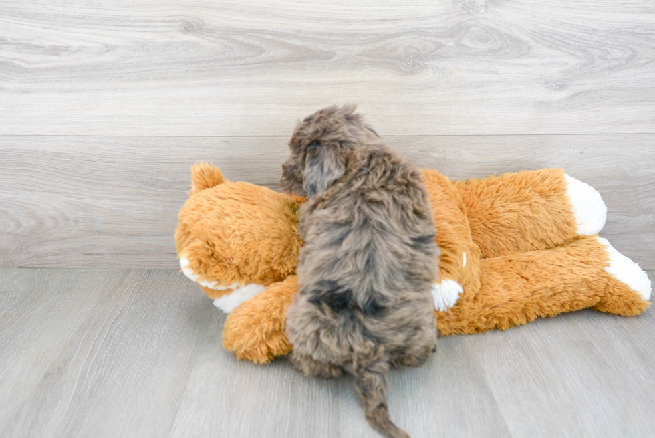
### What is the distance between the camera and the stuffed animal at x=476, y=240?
about 68.1 cm

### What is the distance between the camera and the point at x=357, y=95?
about 67.6 cm

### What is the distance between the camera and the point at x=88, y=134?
about 70.6 cm

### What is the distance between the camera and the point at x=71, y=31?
about 66.7 cm

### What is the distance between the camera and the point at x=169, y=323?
about 66.1 cm

